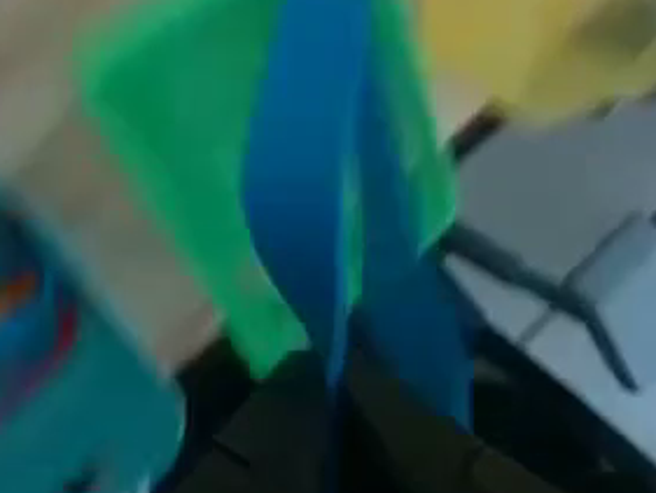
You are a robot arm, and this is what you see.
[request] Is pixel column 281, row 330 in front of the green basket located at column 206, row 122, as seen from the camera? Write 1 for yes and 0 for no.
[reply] 0
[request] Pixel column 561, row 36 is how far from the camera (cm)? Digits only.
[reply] 41.5
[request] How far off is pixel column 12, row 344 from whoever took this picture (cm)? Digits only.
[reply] 27.7
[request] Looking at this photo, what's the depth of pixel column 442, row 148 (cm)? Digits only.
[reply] 31.9
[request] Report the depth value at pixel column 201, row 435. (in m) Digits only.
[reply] 0.385
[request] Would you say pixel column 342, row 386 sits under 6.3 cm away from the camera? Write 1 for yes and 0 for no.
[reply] 0
